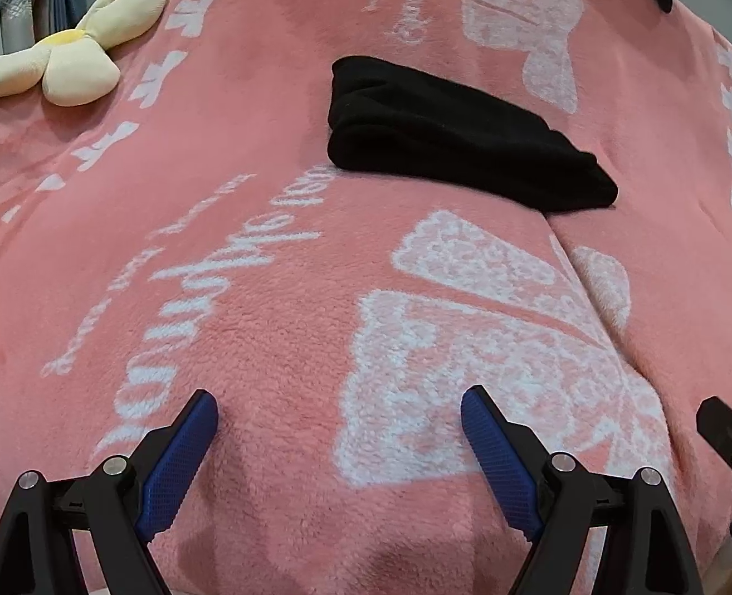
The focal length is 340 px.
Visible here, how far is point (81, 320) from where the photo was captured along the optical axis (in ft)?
0.446

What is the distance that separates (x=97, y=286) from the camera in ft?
0.501

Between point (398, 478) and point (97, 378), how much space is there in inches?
5.23

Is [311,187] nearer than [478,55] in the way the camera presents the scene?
Yes

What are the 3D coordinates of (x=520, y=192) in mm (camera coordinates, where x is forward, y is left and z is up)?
(288, -144, 97)

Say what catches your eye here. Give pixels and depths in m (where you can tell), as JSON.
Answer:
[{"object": "black pants", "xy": [457, 136], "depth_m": 0.264}, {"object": "cream flower plush", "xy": [66, 49]}, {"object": "pink blanket", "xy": [283, 317], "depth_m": 0.142}]

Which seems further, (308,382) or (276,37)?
(276,37)

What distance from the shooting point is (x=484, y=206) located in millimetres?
258

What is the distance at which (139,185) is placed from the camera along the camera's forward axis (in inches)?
10.04

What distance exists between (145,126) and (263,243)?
0.381 meters

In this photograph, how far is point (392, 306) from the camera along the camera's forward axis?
0.501ft

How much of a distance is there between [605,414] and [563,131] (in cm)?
43.7

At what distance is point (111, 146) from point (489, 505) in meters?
0.541

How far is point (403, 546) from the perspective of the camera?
8.8 cm

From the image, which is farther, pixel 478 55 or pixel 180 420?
pixel 478 55

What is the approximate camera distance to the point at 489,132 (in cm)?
30.3

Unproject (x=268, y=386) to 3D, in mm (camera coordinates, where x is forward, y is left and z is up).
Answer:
(121, 36, -33)

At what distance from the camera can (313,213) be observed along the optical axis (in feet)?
0.687
